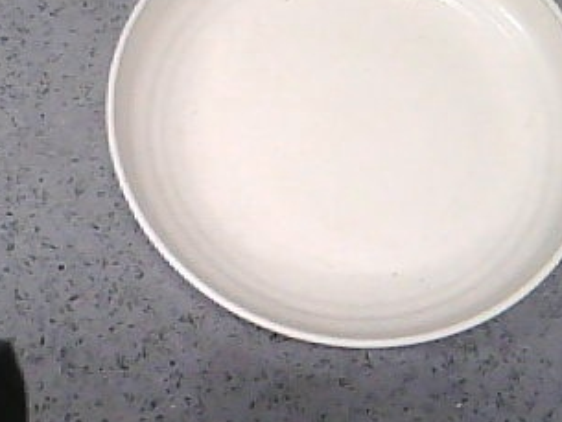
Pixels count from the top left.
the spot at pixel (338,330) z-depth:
33.2cm.
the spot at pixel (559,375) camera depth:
35.2cm.
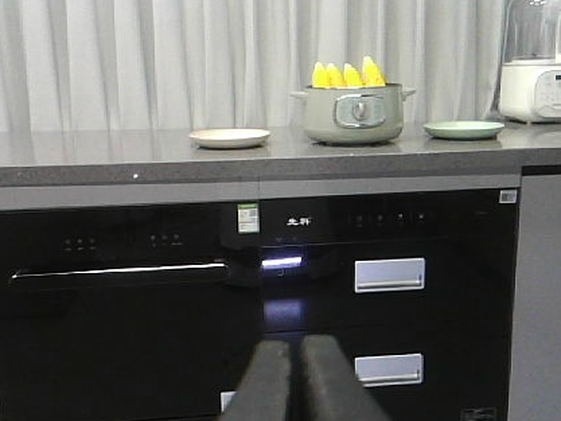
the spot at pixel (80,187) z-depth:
139.1cm.
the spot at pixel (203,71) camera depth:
197.9cm.
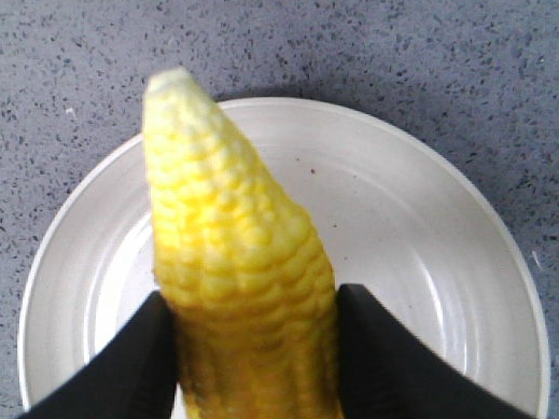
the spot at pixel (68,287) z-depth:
21.7cm.
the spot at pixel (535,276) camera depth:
22.2cm.
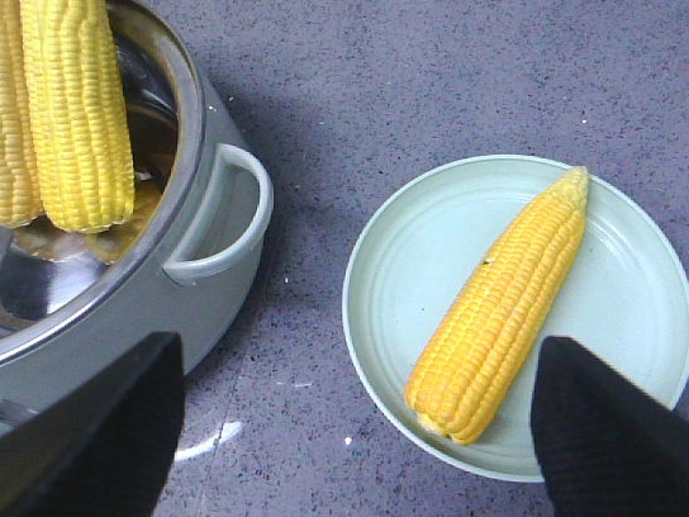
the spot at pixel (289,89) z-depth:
48.8cm.
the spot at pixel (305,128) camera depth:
47.1cm.
